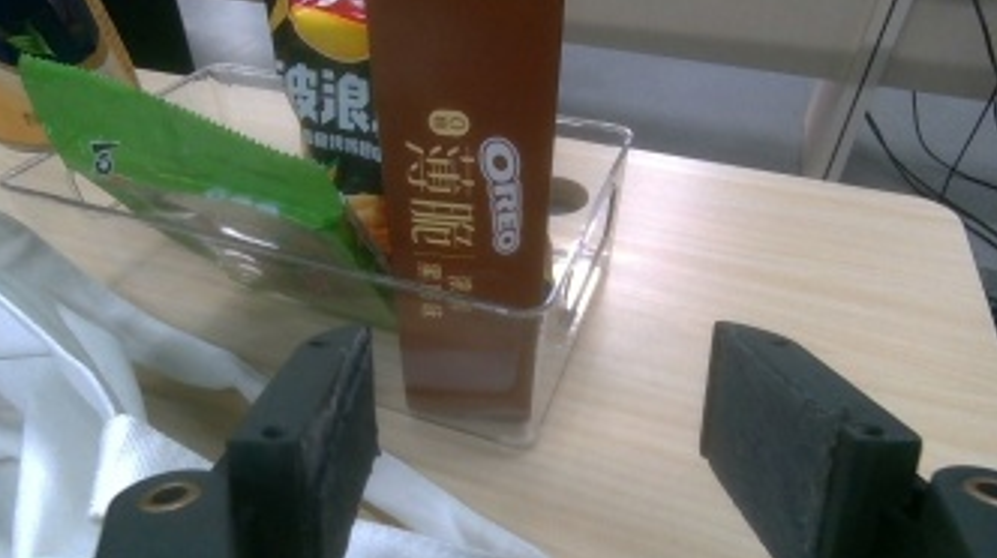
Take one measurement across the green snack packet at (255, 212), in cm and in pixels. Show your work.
True size ≈ 12.0 cm
Edges: (43, 125), (376, 262)
Size in pixels = sqrt((376 - 43)^2 + (262 - 125)^2) = 360 px
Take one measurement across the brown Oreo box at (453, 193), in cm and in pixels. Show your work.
True size ≈ 5.2 cm
Edges: (385, 193), (548, 193)
Size in pixels = 548 - 385 = 163 px
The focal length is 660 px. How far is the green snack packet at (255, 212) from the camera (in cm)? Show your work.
Depth = focal length * true size / size in pixels = 660 * 12.0 / 360 = 22.0 cm
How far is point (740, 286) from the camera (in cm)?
35.7
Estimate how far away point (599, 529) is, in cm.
24.7
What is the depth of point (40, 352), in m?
0.226
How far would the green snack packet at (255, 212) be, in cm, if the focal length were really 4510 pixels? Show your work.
Depth = focal length * true size / size in pixels = 4510 * 12.0 / 360 = 150.3 cm
